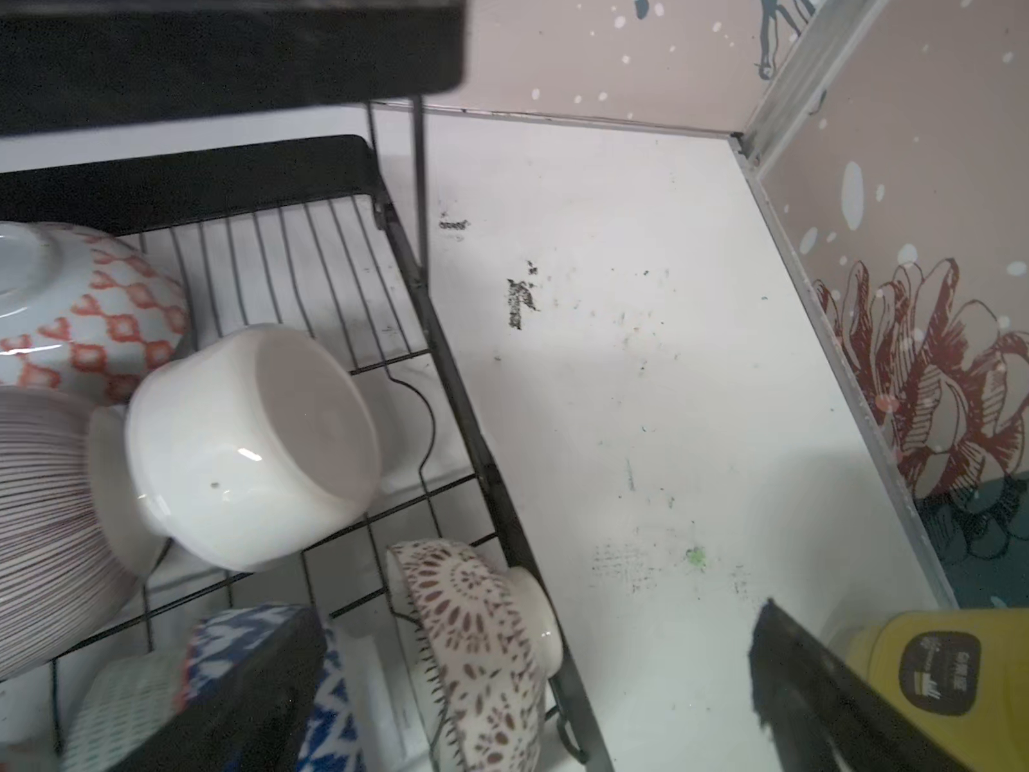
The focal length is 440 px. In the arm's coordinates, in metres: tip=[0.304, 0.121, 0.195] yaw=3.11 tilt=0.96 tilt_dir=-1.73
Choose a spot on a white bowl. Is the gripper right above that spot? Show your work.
White bowl: pixel (252, 441)
Where the gripper would land: (496, 626)
Gap right in the image: about -0.100 m
Gap up in the image: about 0.061 m
Image right, in the arm's axes = (cos(yaw), sin(yaw)) = (cos(3.11), sin(3.11)) = (-1.000, 0.032)
Image up, in the arm's axes = (-sin(yaw), cos(yaw)) = (-0.032, -1.000)
Move = gap right * image right + gap up * image up = -0.100 * (-1.000, 0.032) + 0.061 * (-0.032, -1.000) = (0.098, -0.064) m
New position = tip + move = (0.304, 0.121) + (0.098, -0.064) = (0.402, 0.057) m
Distance to move = sqrt(0.098^2 + (-0.064)^2) = 0.117 m
Lined up (within 0.02 m)? 0.117 >= 0.02, so no
